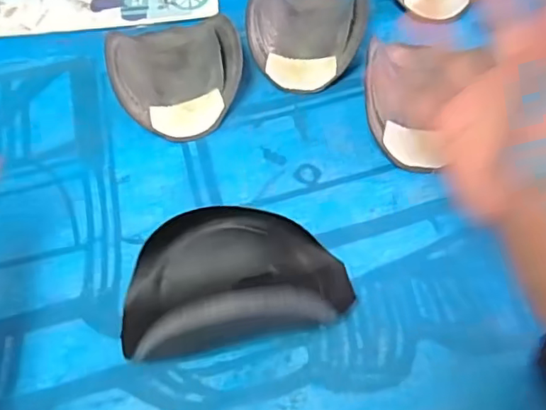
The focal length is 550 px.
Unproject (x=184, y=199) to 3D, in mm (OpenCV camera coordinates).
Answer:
(-71, -4, 438)

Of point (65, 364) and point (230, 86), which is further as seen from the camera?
point (230, 86)

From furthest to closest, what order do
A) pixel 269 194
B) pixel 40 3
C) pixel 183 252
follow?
pixel 40 3 → pixel 269 194 → pixel 183 252

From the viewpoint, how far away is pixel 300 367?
355 millimetres

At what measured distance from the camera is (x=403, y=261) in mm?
395

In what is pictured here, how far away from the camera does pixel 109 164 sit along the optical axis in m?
0.465

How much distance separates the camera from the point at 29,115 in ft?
1.651

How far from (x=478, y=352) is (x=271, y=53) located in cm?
31.1

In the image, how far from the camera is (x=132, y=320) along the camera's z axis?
377mm

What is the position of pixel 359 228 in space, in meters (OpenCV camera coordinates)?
(0.067, 0.018, 0.422)

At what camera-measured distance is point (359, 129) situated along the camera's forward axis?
471 mm

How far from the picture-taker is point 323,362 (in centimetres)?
35.5

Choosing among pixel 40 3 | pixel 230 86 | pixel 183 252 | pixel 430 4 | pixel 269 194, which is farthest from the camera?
pixel 40 3

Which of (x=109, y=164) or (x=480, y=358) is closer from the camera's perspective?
(x=480, y=358)

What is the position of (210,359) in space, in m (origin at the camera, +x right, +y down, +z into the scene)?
(-0.042, 0.103, 0.363)

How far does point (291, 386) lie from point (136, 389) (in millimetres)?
101

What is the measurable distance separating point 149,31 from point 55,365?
339 millimetres

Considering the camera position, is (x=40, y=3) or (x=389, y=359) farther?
(x=40, y=3)

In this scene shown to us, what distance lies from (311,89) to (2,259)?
29.2 centimetres

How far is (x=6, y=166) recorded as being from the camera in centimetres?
46.4

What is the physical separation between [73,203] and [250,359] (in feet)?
0.644

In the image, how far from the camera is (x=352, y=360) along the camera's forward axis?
35.5 cm

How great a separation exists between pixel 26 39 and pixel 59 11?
51mm
